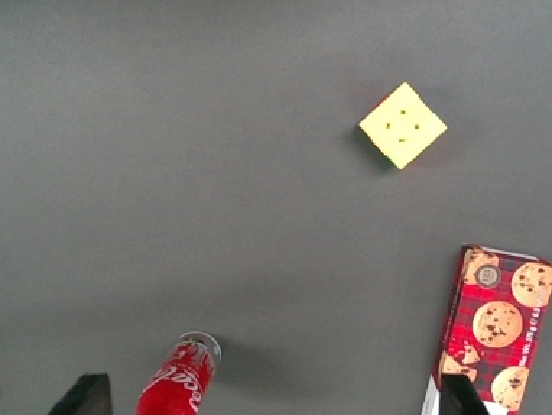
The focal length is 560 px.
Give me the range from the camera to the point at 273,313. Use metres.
The depth is 0.591 metres.
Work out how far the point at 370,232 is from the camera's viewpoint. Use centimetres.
I'd say 56.8 centimetres.
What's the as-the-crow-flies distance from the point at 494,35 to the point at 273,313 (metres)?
approx 0.357 metres
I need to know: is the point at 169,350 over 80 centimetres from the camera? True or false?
False.
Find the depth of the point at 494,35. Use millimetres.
I'd say 525 millimetres.
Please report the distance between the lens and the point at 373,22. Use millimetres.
533 millimetres, roughly.
